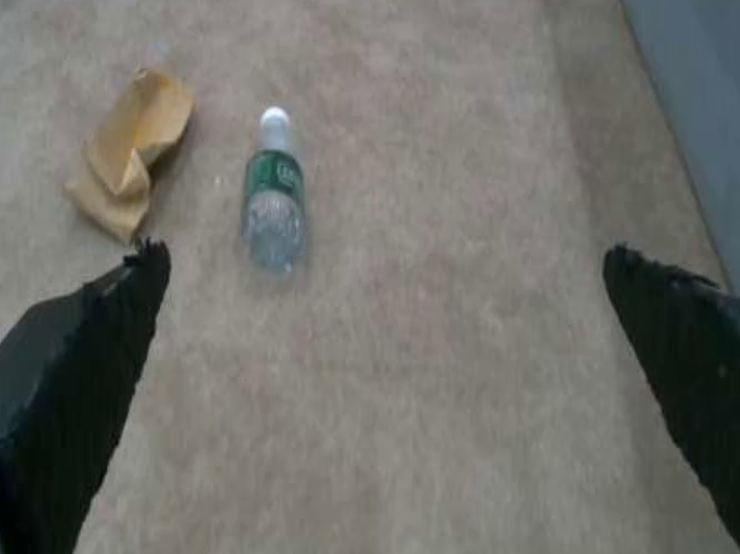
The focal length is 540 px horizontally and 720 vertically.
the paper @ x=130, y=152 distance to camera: 492 mm
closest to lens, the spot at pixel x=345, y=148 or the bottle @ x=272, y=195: The bottle @ x=272, y=195
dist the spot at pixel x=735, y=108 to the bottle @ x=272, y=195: 414 mm
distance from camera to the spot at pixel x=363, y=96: 650 mm
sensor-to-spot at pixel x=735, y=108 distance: 488 mm
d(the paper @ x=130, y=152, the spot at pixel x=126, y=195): 32 mm
